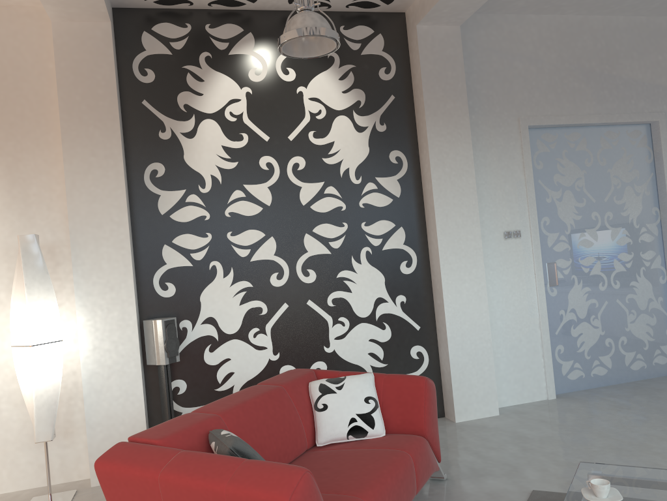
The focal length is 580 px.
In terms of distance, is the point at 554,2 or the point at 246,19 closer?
the point at 246,19

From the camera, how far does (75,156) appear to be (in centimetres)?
412

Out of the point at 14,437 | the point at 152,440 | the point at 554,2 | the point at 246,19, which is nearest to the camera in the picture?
the point at 152,440

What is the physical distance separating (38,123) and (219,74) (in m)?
1.40

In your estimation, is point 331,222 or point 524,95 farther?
point 524,95

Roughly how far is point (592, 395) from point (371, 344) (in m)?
2.10

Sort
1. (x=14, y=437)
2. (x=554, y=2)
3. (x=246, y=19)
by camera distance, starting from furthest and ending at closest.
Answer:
(x=554, y=2) > (x=246, y=19) > (x=14, y=437)

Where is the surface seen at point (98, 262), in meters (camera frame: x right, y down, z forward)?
(-1.68, 0.09, 4.12)

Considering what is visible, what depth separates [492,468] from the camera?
3.68m

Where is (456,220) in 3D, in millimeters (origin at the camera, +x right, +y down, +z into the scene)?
(1025, -253, 4824)

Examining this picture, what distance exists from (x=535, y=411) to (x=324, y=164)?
2.72 m

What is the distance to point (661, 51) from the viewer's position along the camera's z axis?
566cm

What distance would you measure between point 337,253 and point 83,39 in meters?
2.47

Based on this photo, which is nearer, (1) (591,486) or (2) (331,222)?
(1) (591,486)

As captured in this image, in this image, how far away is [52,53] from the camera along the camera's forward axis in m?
4.30

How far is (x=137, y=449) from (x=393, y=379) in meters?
1.60

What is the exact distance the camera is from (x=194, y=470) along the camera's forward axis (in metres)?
2.16

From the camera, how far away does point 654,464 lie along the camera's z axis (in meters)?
3.51

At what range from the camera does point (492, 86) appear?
519 centimetres

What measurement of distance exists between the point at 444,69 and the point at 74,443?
162 inches

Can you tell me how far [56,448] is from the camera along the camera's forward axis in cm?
418

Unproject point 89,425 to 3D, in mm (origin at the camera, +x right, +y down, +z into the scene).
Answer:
(-1716, 1230, 4062)

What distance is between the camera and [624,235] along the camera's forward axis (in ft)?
18.3
